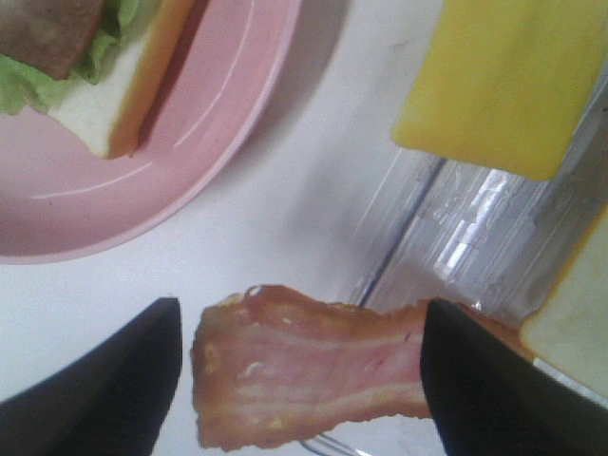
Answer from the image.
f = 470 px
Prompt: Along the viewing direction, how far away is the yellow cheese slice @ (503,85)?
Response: The range from the camera to the yellow cheese slice @ (503,85) is 118 millimeters.

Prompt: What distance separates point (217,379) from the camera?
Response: Point (217,379) is at a depth of 117 millimeters.

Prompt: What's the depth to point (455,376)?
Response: The distance between the camera and point (455,376) comes out to 100 millimeters.

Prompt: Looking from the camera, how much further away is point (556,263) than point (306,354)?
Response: The depth gap between point (306,354) and the farther point (556,263) is 42 millimeters.

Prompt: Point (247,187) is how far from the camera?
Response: The camera is separated from point (247,187) by 183 millimeters.

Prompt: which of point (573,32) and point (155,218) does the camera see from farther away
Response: Comparing how far point (573,32) and point (155,218) are from the camera, the farther is point (155,218).

